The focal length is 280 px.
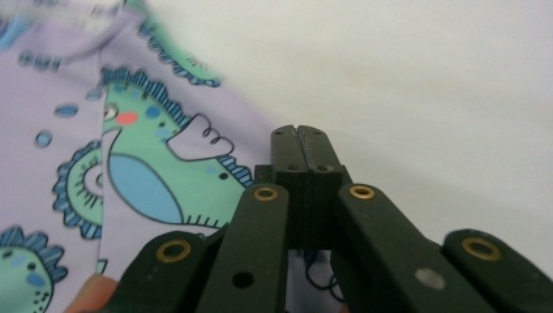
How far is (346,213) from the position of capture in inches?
2.78

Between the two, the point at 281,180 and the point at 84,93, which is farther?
the point at 84,93

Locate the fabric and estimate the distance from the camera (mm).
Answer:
(132,162), 125 mm

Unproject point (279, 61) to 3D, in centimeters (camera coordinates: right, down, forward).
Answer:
(0.2, -5.0, 14.9)

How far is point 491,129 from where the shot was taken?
0.426ft

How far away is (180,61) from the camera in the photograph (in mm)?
148

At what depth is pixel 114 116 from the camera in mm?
136

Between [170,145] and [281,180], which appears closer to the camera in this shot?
[281,180]

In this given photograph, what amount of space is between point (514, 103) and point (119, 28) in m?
0.210

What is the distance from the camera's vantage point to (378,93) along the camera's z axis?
14.0 cm

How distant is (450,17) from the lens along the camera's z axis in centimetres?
16.3

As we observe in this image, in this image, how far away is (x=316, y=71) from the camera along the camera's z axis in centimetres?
14.6

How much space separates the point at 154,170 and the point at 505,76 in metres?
0.177

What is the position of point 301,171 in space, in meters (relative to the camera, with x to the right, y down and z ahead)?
(0.008, 0.004, 0.083)

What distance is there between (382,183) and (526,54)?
0.113 meters

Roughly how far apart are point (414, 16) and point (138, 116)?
0.161 m

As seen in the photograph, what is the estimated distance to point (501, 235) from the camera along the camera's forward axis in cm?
10.9

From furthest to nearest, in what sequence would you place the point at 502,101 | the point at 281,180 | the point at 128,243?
1. the point at 502,101
2. the point at 128,243
3. the point at 281,180
